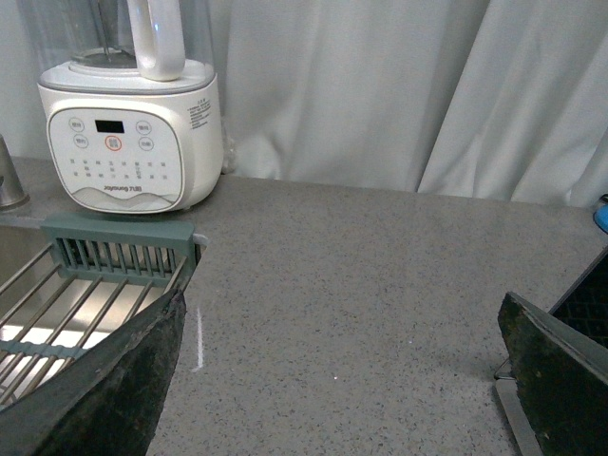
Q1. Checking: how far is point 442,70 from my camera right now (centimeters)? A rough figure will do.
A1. 54 cm

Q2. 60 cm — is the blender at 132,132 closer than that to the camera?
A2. yes

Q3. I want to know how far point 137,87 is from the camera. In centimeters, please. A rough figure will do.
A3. 43 cm

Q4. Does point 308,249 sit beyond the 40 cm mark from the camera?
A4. yes

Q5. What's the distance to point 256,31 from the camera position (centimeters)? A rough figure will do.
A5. 54 cm

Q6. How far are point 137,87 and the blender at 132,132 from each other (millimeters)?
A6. 50 mm

